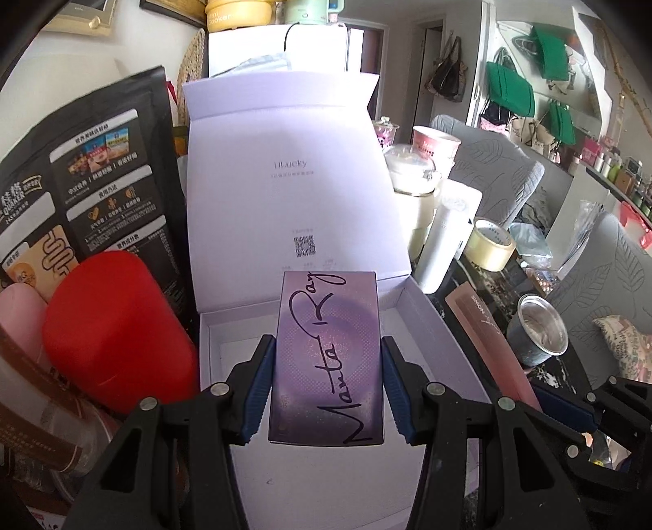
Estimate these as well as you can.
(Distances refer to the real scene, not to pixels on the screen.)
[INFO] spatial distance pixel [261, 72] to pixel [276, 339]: 26.3 cm.
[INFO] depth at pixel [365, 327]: 11.7 cm.
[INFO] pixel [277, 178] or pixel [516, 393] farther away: Pixel [277, 178].
